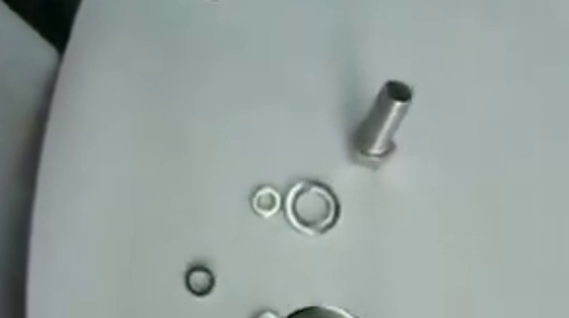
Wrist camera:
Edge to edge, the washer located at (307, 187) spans 1.3 inches.
